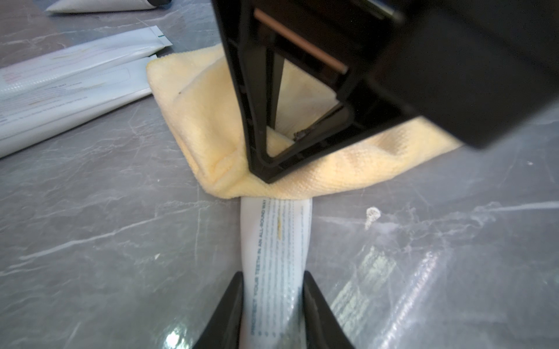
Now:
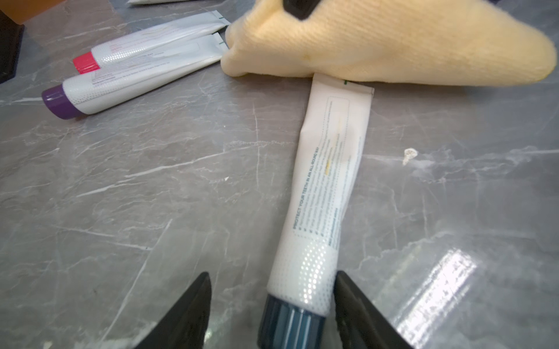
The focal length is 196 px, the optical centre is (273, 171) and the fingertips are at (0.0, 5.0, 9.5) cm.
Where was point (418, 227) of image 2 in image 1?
[384, 315]
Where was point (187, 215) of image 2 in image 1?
[101, 314]
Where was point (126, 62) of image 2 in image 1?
[26, 97]
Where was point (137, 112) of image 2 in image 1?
[46, 161]
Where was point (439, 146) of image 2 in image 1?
[403, 203]
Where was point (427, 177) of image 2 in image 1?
[392, 245]
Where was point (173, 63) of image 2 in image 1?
[93, 98]
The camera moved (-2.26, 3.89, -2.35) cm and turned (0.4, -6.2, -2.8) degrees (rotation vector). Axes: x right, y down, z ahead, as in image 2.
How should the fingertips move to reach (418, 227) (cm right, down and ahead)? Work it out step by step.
Same point in image 1: (384, 315)
Lens distortion: small
Corrected for the turn = (384, 315) rotated by (-0.4, 6.2, 2.8) degrees = (407, 333)
Disparity in y = 333 - 227 = 106 px
Pixels from centre = 333 - 171 = 162 px
Depth = (focal length * move down - pixels from centre * move ahead) / disparity = (196 * 3.89 - 162 * (-2.35)) / 106 = (762.44 - (-380.7)) / 106 = 1143.14 / 106 = 10.8 cm
Right of the camera ~ 8.0 cm
Down from the camera ~ 2.9 cm
From the fingertips = (right, down, depth) - fingertips = (8.0, 2.9, 10.8) - (0.0, 5.0, 9.5) = (8.0, -2.1, 1.3) cm
If I closed now, would that point be between the fingertips? no
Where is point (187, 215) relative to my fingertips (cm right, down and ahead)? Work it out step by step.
Same point in image 1: (101, 314)
Lens distortion: small
Corrected for the turn = (101, 314) rotated by (-0.4, 6.2, 2.8) degrees = (129, 297)
Disparity in y = 297 - 215 = 82 px
Pixels from centre = 297 - 171 = 126 px
Depth = (focal length * move down - pixels from centre * move ahead) / disparity = (196 * 3.89 - 126 * (-2.35)) / 82 = (762.44 - (-296.1)) / 82 = 1058.54 / 82 = 12.9 cm
Right of the camera ~ -5.7 cm
Down from the camera ~ 2.7 cm
From the fingertips = (right, down, depth) - fingertips = (-5.7, 2.7, 12.9) - (0.0, 5.0, 9.5) = (-5.7, -2.3, 3.4) cm
If I closed now, would that point be between the fingertips? no
